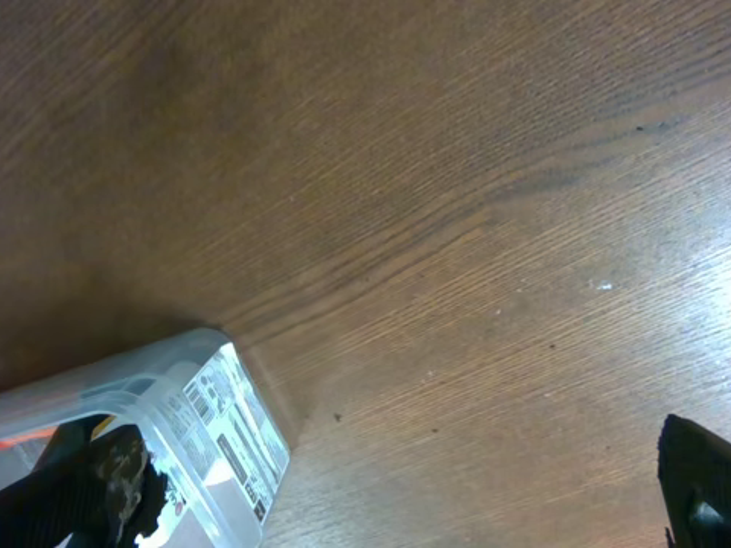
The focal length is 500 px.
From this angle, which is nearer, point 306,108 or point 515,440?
point 306,108

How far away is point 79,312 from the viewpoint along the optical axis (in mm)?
325

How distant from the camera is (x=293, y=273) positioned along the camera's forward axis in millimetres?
289

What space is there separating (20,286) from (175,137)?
0.155m

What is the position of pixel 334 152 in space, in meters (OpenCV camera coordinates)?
(-0.016, -0.064, 0.261)

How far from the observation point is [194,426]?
0.776 feet

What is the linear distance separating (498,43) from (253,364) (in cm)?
23.0

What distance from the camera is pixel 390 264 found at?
27.7cm

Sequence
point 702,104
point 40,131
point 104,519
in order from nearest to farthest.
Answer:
1. point 104,519
2. point 702,104
3. point 40,131

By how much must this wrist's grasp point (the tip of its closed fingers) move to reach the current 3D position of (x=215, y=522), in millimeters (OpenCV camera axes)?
(-69, 75, 123)

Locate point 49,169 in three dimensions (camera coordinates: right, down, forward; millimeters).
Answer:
(-185, -61, 294)

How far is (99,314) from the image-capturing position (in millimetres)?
323

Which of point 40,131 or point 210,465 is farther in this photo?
point 40,131

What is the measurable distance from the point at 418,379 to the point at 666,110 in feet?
0.634

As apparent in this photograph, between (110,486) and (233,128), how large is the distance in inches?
8.62

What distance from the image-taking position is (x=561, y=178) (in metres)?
0.245

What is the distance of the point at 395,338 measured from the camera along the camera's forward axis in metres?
0.292

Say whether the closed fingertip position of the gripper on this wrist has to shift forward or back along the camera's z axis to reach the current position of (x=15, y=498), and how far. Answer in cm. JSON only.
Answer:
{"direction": "back", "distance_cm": 2.6}

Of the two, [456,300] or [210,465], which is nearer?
[210,465]

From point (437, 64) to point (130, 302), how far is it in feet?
0.762

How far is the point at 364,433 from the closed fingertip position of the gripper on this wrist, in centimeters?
23.4

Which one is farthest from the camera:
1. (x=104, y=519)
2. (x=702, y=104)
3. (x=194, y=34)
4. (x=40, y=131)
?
(x=40, y=131)

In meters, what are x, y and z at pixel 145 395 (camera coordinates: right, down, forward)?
(-0.101, 0.056, 0.231)

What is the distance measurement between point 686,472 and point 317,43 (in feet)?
0.769

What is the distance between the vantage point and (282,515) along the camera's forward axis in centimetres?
35.6

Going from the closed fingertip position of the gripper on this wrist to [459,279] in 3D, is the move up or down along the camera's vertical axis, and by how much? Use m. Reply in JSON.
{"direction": "up", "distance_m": 0.032}

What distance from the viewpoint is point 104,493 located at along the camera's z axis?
79 millimetres
